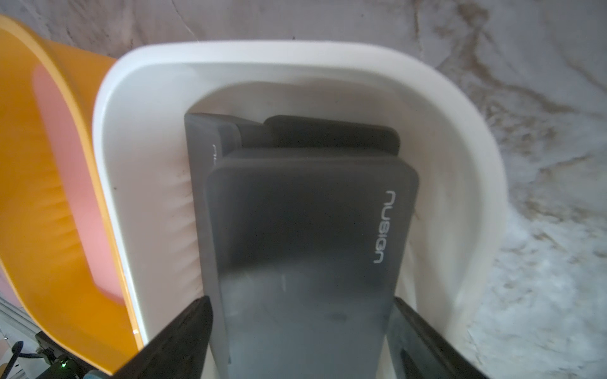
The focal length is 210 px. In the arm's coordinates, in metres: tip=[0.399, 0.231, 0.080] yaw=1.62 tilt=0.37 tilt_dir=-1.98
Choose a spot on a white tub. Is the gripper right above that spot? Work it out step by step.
White tub: at (137, 196)
Going straight down, the gripper lands at: (330, 238)
Gap right in the picture ≈ -0.097 m
Gap up in the picture ≈ 0.038 m
Picture right, in the arm's axes = (cos(yaw), sin(yaw)) = (cos(1.62), sin(1.62)) = (-0.049, 0.999)
Picture up, in the arm's axes = (-sin(yaw), cos(yaw)) = (-0.999, -0.049)
Move = gap right · picture right + gap up · picture up = -0.097 · (-0.049, 0.999) + 0.038 · (-0.999, -0.049) = (-0.033, -0.099) m
Target = tip + move = (0.399, 0.231) + (-0.033, -0.099) = (0.366, 0.132) m
Length of the move = √((-0.033)² + (-0.099)²) = 0.104 m
Lined up (within 0.02 m)? 0.104 ≥ 0.02, so no
